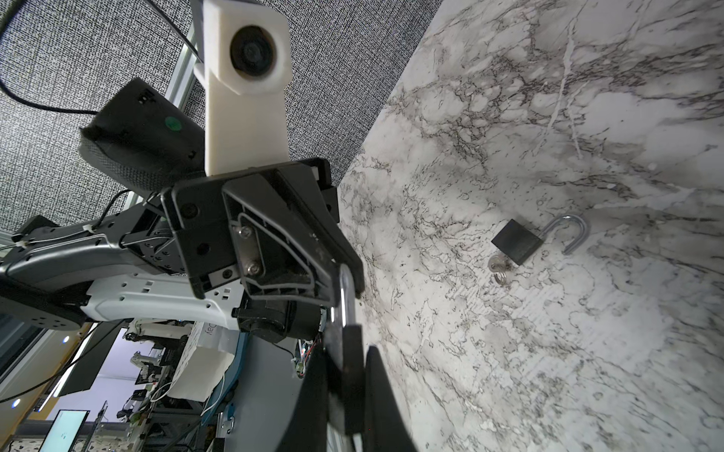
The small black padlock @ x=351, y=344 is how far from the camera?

roughly 0.080 m

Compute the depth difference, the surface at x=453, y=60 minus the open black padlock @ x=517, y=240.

roughly 0.206 m

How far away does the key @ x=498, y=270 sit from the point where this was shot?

roughly 0.236 m

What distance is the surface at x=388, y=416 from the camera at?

roughly 0.063 m

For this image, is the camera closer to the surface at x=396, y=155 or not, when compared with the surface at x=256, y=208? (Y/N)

N

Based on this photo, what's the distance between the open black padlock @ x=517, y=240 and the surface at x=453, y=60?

roughly 0.342 m

